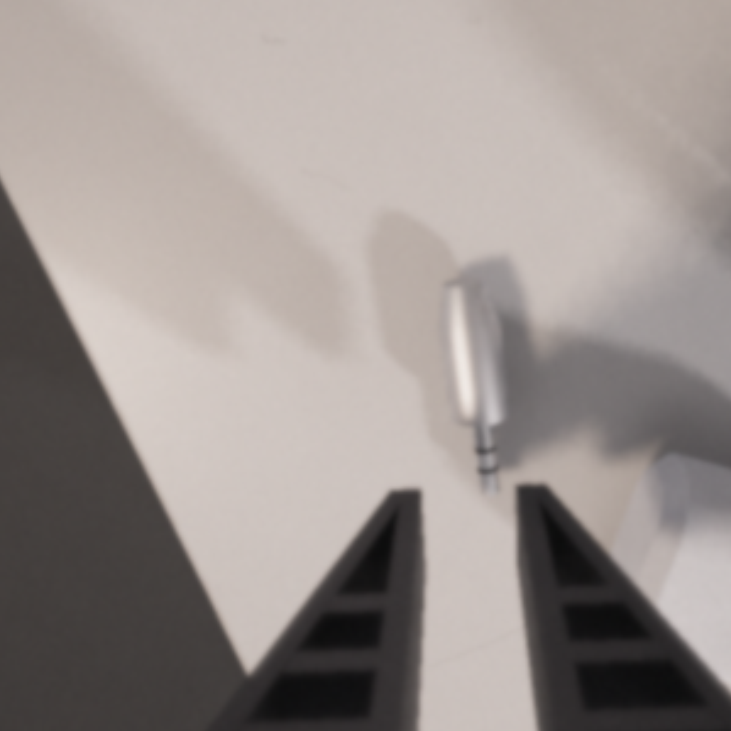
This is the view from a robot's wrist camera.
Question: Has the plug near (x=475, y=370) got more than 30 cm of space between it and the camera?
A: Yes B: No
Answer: B

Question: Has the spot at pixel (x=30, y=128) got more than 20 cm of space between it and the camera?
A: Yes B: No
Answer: B

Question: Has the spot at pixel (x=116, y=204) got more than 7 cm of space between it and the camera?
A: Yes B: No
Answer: A

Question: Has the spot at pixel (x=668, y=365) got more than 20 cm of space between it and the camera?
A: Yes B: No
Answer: B

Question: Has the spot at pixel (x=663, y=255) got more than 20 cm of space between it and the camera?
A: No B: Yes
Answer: A

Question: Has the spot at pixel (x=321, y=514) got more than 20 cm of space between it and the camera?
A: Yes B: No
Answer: B

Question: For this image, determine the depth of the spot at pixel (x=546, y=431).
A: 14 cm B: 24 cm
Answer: A

